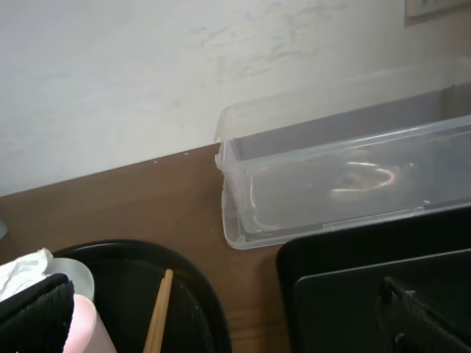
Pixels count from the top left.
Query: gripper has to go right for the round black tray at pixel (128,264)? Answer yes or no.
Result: No
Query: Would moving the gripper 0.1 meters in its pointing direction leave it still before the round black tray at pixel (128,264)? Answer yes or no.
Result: Yes
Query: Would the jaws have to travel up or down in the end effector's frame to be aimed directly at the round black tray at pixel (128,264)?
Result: Down
